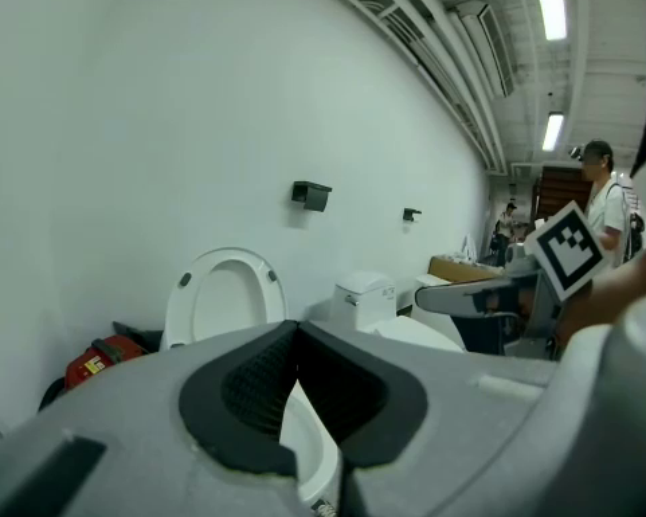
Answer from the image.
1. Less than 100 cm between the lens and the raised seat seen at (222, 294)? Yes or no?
yes
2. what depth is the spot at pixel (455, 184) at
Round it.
257 cm
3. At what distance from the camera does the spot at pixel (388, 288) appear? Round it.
120 cm
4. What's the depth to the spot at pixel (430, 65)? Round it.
142 cm
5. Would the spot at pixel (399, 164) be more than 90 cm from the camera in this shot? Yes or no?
yes
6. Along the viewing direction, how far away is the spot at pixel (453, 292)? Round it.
18 cm
